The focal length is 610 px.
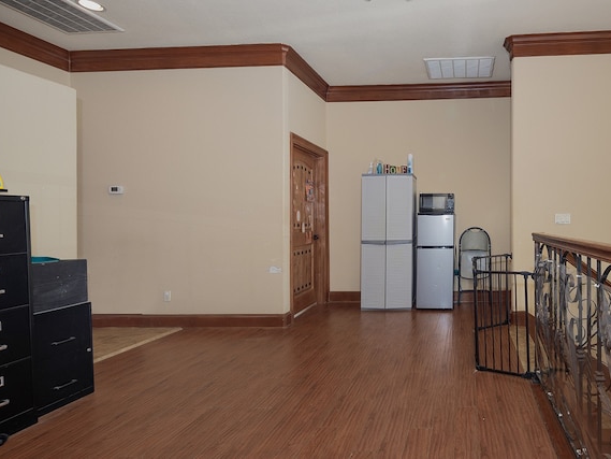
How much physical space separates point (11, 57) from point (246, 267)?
10.3 ft

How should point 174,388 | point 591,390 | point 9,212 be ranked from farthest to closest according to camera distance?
point 174,388 > point 9,212 > point 591,390

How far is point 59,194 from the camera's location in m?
4.98

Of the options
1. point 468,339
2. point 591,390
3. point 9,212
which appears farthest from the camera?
point 468,339

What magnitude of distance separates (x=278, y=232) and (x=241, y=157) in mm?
913

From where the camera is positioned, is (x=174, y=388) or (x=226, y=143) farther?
(x=226, y=143)

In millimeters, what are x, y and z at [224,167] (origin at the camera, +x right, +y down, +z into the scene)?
(-876, -678, 6677)

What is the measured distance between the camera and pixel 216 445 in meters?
3.29

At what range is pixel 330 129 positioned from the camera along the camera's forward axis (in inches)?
339

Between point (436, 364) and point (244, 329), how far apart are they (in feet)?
7.66

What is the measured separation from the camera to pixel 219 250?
668 cm

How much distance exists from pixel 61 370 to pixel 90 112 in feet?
12.3

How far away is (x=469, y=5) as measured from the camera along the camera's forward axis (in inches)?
208

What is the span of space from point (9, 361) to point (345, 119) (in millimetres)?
5982

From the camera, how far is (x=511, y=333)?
6154 mm

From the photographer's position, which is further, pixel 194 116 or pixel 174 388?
pixel 194 116

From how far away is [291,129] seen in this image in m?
6.84

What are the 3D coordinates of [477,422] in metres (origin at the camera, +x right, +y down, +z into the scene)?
(1.01, 1.14, 3.59)

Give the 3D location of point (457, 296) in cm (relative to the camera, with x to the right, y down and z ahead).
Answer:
(205, 90, 821)

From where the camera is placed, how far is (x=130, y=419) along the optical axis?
3.73 metres

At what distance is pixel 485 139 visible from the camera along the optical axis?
8.28 metres

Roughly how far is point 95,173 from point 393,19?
363 cm

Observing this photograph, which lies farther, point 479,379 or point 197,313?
point 197,313
